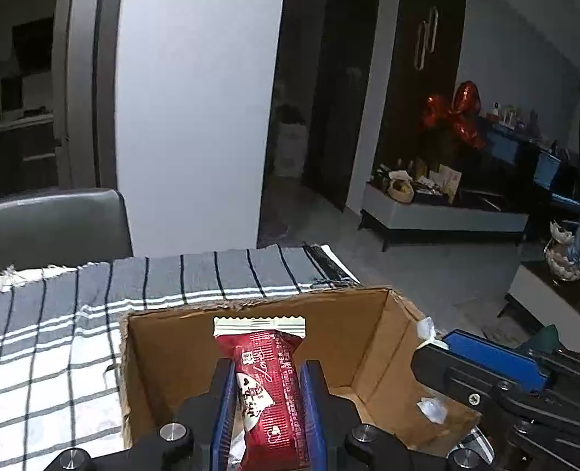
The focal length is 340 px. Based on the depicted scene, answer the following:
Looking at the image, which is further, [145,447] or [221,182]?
[221,182]

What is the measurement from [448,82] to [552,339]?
252.1 centimetres

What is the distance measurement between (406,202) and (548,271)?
107.3cm

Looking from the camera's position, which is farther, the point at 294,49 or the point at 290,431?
the point at 294,49

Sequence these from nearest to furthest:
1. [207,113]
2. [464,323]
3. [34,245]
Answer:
[34,245], [207,113], [464,323]

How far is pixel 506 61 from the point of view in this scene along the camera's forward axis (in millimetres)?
2406

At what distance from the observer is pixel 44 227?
1.710ft

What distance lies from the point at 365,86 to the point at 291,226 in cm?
130.7

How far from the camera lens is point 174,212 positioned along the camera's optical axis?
1.347 m

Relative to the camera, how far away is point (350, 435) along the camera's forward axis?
72 millimetres

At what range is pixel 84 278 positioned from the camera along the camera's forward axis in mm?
487

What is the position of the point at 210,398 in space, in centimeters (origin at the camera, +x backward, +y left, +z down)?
(-8.9, 2.3, 4.7)

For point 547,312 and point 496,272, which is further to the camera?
point 496,272

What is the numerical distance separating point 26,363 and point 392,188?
7.389 ft

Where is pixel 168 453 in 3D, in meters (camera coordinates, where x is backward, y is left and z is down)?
(-0.063, 0.028, 0.050)

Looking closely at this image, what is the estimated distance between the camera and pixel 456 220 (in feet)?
8.252

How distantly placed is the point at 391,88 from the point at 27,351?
251.8cm

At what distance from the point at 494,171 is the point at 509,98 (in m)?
0.778

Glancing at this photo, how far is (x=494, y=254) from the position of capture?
2.751 meters

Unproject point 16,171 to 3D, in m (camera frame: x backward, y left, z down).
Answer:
(-2.419, 2.576, -0.731)

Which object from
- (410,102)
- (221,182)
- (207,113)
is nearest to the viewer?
(207,113)

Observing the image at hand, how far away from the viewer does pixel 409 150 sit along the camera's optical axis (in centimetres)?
249.5

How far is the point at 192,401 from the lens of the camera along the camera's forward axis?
88 millimetres
